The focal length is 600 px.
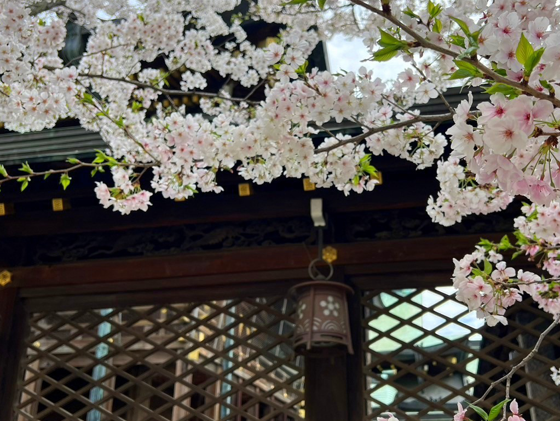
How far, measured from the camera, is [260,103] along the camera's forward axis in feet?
9.53

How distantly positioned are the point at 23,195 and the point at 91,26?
1.85 m

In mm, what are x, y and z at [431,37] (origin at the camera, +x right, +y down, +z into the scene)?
(515, -586, 2009)

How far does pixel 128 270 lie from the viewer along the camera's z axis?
14.5 ft

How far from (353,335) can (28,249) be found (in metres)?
2.58

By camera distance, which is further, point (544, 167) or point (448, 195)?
point (448, 195)

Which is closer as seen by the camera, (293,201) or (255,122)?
(255,122)

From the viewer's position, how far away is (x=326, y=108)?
2655 mm

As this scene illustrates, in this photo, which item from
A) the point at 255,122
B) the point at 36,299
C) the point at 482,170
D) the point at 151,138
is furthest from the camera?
the point at 36,299

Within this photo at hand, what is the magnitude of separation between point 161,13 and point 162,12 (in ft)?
0.05

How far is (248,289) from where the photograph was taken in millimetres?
4241

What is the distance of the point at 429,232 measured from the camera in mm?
4104

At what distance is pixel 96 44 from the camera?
5031mm

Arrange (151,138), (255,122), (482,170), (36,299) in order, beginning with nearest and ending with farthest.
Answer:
(482,170) < (255,122) < (151,138) < (36,299)

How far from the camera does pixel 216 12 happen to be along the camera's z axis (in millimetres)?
6337

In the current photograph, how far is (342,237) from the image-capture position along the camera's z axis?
4.22 m

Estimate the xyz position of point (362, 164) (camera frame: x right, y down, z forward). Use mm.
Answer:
(395, -219, 2862)

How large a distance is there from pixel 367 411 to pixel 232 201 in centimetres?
169

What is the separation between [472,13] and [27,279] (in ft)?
11.7

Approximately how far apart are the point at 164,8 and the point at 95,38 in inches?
25.1

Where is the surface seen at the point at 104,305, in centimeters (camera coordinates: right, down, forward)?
(-127, 69, 446)

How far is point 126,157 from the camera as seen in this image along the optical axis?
3706mm
